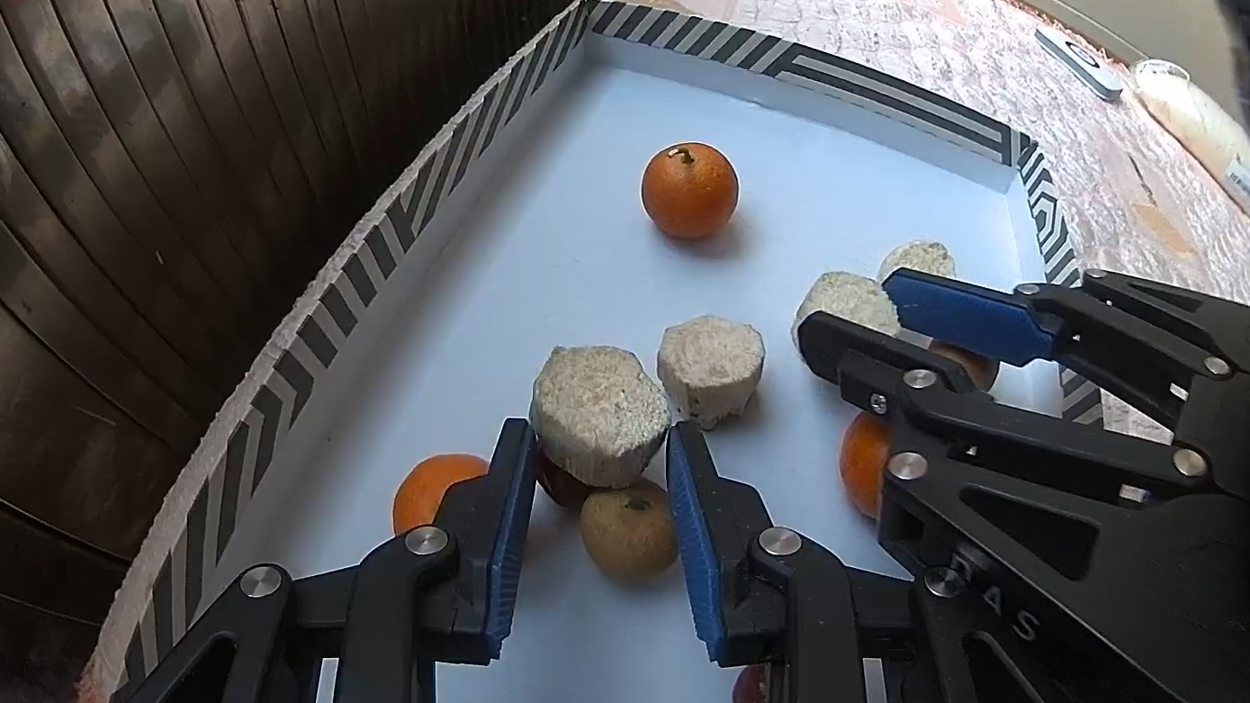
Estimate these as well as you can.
<question>between the dark ribbed metal shutter and the brownish round fruit which is further from camera</question>
<answer>the dark ribbed metal shutter</answer>
<question>how wide the stemmed orange is?</question>
<answer>around 3.2 cm</answer>
